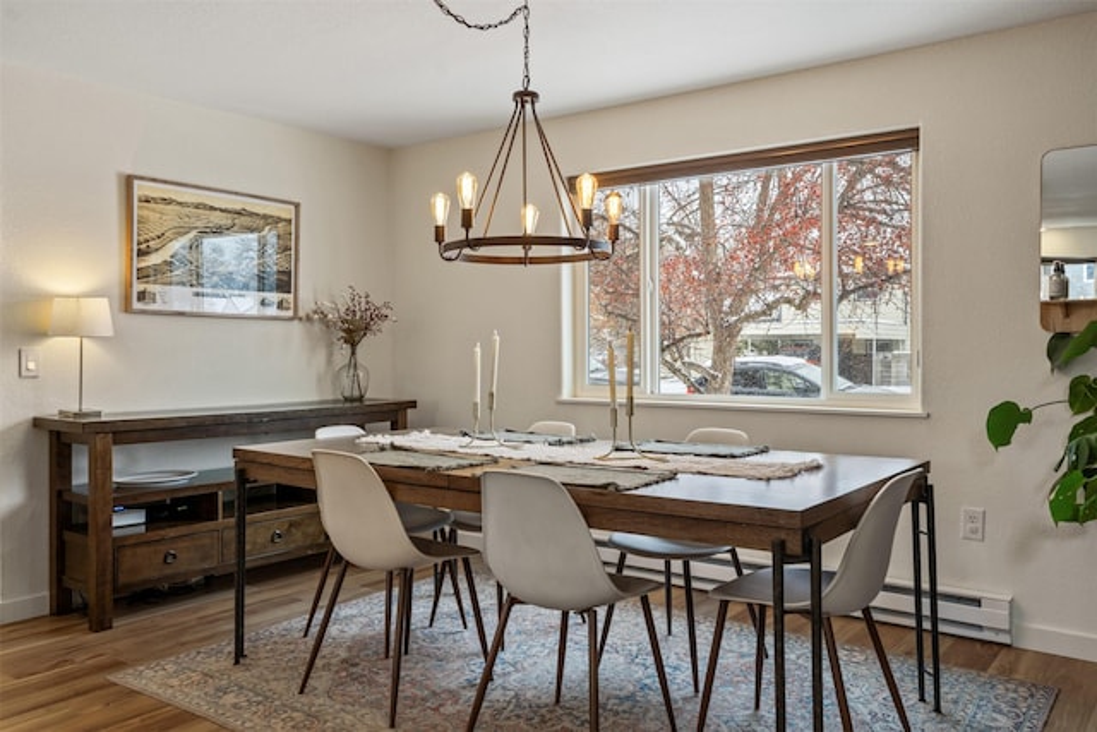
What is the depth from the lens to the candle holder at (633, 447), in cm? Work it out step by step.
Edges: (597, 458), (667, 459)
Real span across the line of sight ≈ 23.5 cm
Apparent span = √((667 − 597)² + (459 − 458)²) = 70 px
Focal length ≈ 860 px
Depth = focal length × real span ÷ apparent span = 860 × 23.5 ÷ 70 = 288.7 cm
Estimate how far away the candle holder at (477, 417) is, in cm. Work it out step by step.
Edges: (492, 387), (498, 444)
Real span across the line of sight ≈ 22.2 cm
Apparent span = √((498 − 492)² + (444 − 387)²) = 57 px
Depth = focal length × real span ÷ apparent span = 860 × 22.2 ÷ 57 = 334.9 cm
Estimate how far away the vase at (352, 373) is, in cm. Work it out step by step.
Edges: (352, 345), (352, 402)
Real span across the line of sight ≈ 32.5 cm
Apparent span = 402 − 345 = 57 px
Depth = focal length × real span ÷ apparent span = 860 × 32.5 ÷ 57 = 490.4 cm
